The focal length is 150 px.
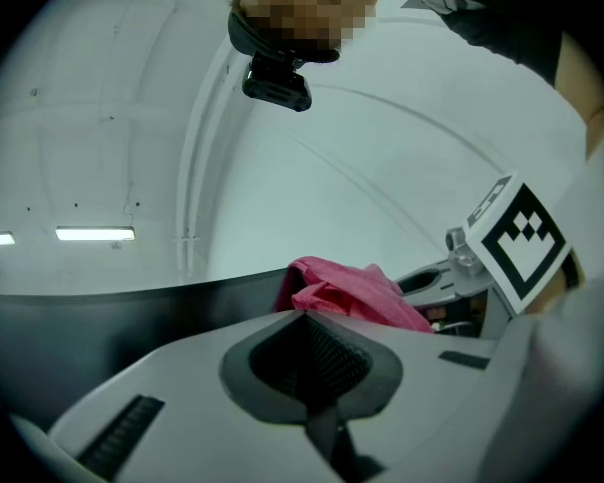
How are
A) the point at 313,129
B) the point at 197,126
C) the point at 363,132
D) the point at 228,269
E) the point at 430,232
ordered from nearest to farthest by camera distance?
1. the point at 430,232
2. the point at 363,132
3. the point at 313,129
4. the point at 197,126
5. the point at 228,269

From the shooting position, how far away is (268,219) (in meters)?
0.938

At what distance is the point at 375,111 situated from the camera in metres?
0.413

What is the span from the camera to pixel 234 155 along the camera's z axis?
1367mm

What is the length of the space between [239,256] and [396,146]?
4.416ft

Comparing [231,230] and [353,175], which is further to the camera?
[231,230]

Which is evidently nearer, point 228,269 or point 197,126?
point 197,126

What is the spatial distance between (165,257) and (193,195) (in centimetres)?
168.0

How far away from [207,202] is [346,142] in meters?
2.145

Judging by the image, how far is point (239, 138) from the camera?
127.9 cm

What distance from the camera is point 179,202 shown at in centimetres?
137.9

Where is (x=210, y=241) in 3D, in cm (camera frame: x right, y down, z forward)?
(-138.9, 0.4, 208.3)

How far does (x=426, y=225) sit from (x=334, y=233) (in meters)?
0.326

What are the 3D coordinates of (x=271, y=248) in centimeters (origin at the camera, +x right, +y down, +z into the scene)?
(-19.0, 4.4, 93.0)

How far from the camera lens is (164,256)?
2141mm

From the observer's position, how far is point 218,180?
5.707 feet

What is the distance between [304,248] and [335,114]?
633mm

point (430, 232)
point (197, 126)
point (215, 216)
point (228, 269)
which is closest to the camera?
point (430, 232)

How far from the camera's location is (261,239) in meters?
1.012

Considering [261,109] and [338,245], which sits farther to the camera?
[261,109]

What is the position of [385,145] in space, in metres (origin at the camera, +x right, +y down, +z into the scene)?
(0.280, -0.319, 0.415)

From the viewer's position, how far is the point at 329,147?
57.4 cm

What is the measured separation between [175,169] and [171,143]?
0.351m
